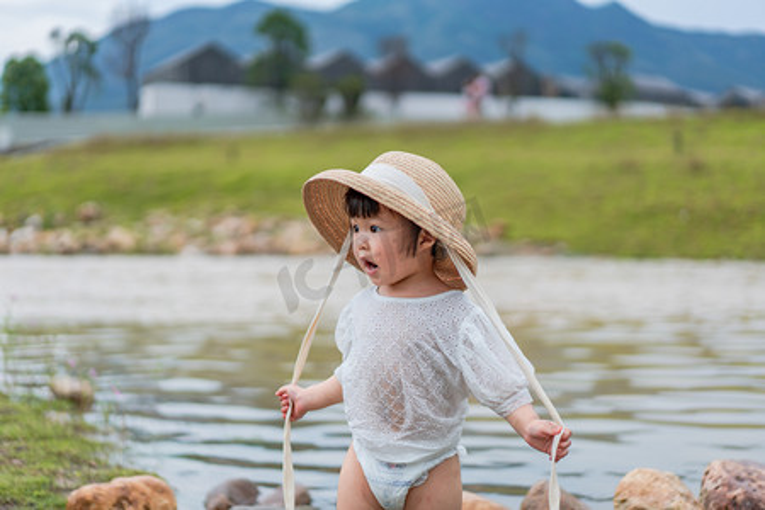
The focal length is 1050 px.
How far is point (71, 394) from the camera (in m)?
5.234
